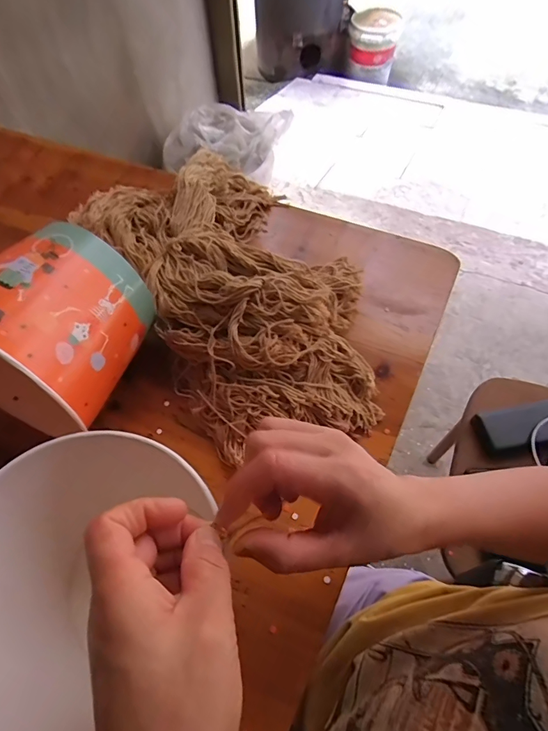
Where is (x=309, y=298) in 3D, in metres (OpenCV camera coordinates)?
(0.032, -0.061, 0.385)

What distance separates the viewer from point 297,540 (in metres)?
0.21

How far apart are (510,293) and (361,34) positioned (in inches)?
73.44

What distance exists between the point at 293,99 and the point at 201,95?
4.109ft

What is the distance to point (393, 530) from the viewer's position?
221 millimetres

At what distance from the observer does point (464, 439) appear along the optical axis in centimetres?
68.4

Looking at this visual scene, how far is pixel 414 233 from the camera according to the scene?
4.874ft

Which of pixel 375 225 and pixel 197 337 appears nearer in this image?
pixel 197 337

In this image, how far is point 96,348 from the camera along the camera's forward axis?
325 mm

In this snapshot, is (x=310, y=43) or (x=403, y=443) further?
(x=310, y=43)

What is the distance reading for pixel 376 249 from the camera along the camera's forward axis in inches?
19.58

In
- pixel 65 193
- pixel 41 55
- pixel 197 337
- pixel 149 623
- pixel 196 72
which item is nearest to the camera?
pixel 149 623

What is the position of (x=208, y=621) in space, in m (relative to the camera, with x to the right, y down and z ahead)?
(-0.026, 0.102, 0.153)

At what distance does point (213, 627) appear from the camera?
0.15m

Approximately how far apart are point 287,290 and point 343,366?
8.9 cm

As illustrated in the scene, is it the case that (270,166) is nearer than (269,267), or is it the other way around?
(269,267)

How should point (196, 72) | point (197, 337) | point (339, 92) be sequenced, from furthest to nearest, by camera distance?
point (339, 92) → point (196, 72) → point (197, 337)

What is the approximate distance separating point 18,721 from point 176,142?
1.19 metres

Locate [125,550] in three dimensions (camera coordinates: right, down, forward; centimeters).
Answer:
(-6.6, 8.2, 17.0)

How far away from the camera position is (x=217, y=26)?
4.031 feet

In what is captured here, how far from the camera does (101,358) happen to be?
32.6 centimetres

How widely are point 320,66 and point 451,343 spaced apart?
2039mm

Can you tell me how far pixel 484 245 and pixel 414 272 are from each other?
1.11 meters
